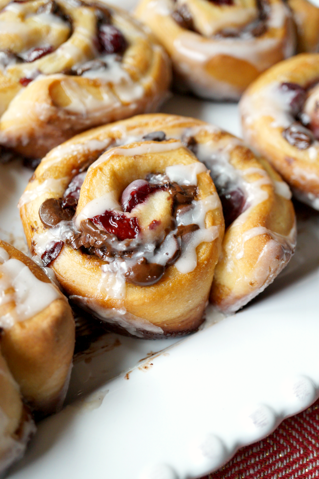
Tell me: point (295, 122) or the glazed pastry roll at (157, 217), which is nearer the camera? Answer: It's the glazed pastry roll at (157, 217).
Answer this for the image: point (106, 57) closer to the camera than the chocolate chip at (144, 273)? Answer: no
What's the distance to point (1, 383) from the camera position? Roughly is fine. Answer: Its depth is about 14 cm.
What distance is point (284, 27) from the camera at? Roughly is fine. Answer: Looks like 23 cm.
